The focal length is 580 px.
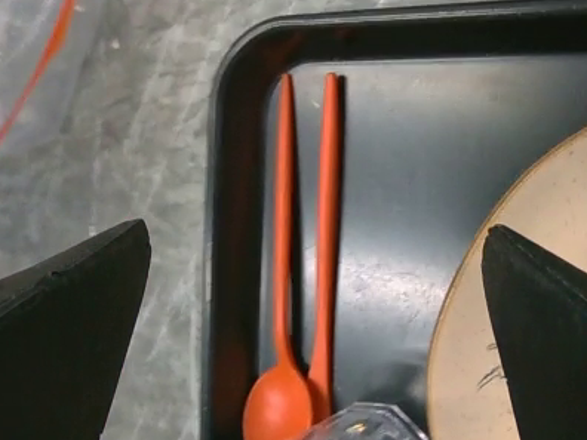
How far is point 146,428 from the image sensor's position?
33.8 centimetres

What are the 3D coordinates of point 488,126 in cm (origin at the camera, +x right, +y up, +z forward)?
(7.5, 3.6, 21.7)

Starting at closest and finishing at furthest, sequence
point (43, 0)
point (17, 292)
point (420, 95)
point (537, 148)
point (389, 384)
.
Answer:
point (17, 292) < point (537, 148) < point (420, 95) < point (389, 384) < point (43, 0)

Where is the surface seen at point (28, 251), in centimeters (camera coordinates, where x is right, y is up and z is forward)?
(-16.6, -1.9, 38.0)

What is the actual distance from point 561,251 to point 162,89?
21.2 cm

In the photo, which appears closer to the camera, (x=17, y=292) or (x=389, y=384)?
(x=17, y=292)

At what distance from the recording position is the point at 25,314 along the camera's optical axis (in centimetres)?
9.8

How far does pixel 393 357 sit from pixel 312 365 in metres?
0.04

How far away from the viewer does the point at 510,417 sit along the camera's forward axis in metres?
0.21

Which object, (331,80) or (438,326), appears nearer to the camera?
(438,326)

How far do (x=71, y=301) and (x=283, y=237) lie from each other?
0.16 m

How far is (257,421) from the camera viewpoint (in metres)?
0.27

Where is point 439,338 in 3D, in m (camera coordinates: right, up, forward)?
(0.053, -0.043, 0.214)

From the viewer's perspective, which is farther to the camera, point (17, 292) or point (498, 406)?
point (498, 406)

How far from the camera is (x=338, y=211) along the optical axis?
255mm

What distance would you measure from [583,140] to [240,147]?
0.484 ft

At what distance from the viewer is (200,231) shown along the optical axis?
0.991 feet

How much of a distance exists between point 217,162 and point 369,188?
7.0 centimetres

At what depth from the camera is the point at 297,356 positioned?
0.27 meters

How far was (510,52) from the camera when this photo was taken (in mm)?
209

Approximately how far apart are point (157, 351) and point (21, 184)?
0.478 feet

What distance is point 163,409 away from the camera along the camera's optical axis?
32.9 centimetres

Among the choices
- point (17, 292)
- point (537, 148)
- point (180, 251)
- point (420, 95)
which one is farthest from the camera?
point (180, 251)
